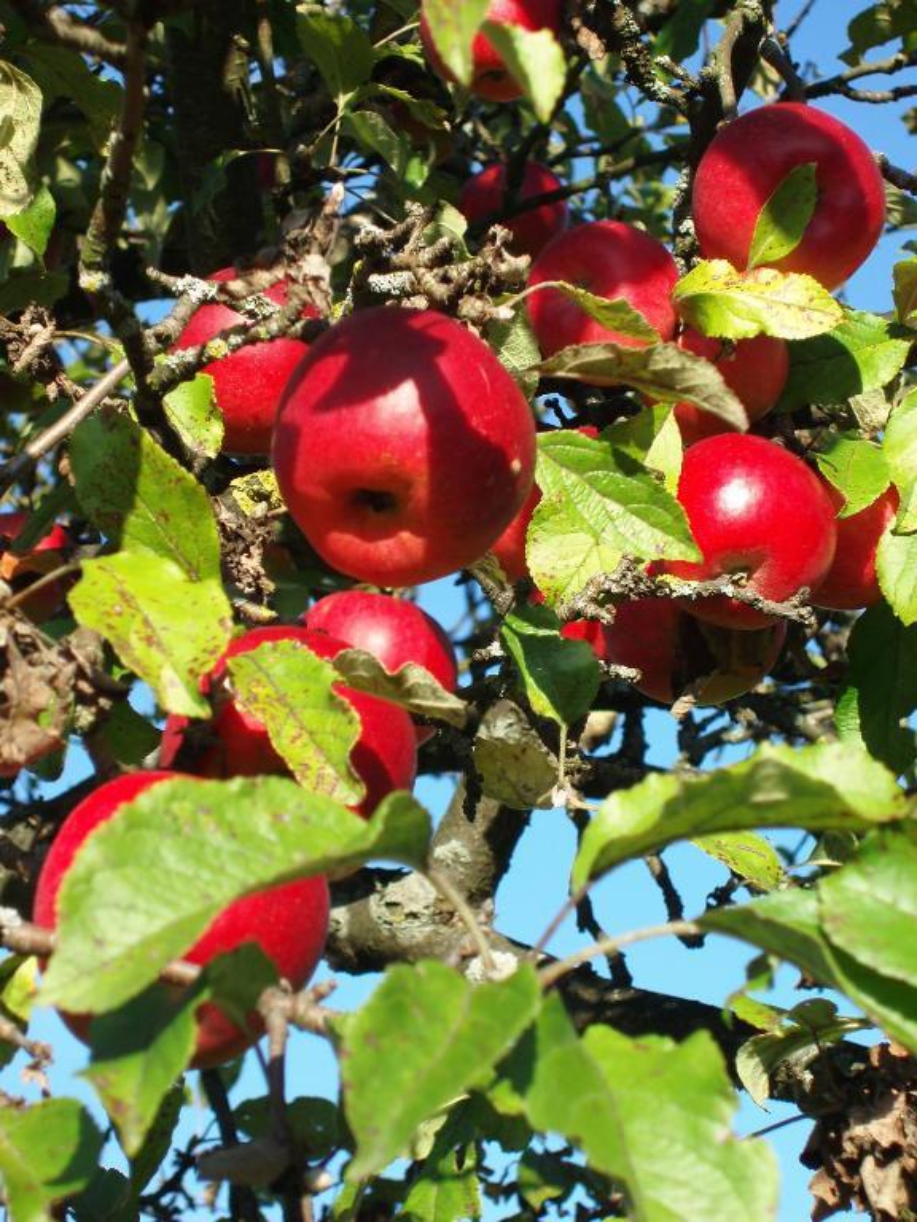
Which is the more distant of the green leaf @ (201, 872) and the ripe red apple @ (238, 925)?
The ripe red apple
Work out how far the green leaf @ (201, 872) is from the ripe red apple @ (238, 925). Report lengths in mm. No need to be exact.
76 mm
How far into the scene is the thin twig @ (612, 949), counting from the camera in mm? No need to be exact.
497 mm
